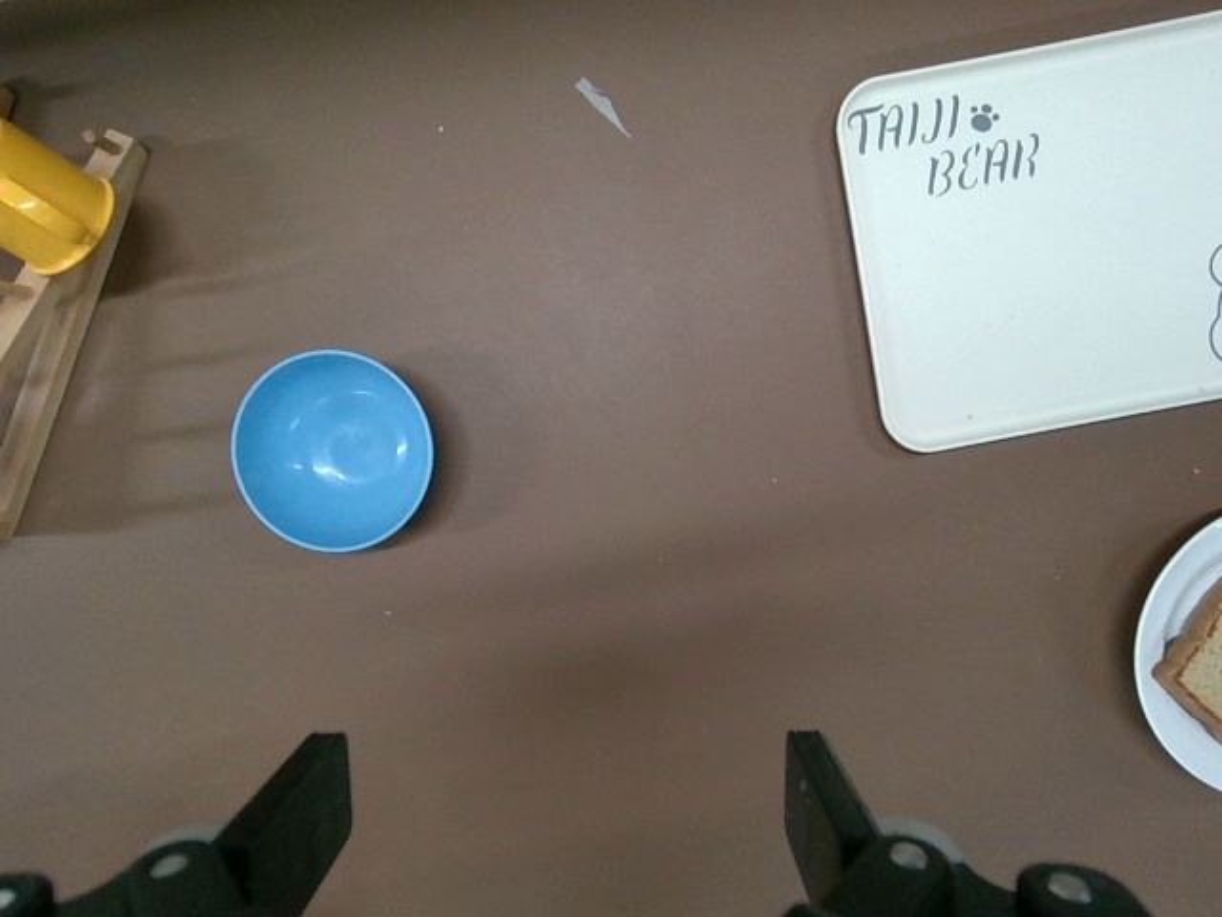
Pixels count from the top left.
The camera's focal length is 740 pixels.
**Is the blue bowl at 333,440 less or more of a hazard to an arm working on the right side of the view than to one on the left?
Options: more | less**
less

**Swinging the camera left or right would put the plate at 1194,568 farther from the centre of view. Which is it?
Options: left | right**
left

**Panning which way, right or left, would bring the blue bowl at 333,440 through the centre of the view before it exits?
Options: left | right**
left

